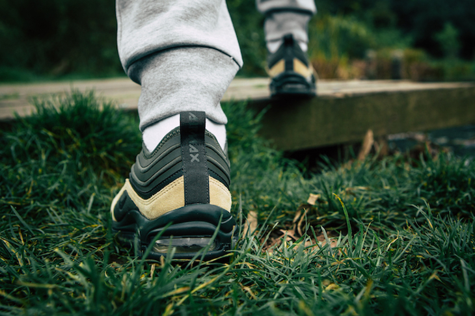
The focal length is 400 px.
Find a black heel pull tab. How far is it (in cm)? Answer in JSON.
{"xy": [194, 157], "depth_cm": 35.1}
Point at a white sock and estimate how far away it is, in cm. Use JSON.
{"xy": [173, 123], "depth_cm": 36.9}
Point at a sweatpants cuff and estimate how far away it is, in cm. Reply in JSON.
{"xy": [182, 82], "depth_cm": 37.4}
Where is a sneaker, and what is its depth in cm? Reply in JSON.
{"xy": [178, 196], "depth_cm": 34.2}
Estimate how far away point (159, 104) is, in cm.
37.7
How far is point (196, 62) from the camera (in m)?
0.380
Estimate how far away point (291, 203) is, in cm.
48.1
